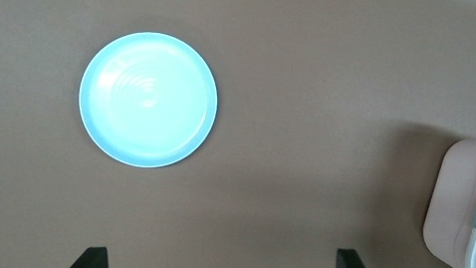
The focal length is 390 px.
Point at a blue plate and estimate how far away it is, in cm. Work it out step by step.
Position in the image: (148, 88)
Edge pixels: (80, 100), (216, 100)
Size in pixels = 216 − 80 = 136 px
Actual size ≈ 18.5 cm
Depth = focal length × actual size ÷ size in pixels = 390 × 18.5 ÷ 136 = 53.1 cm
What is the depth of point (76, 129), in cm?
53.3
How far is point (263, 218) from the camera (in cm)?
57.6
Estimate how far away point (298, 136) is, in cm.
58.3
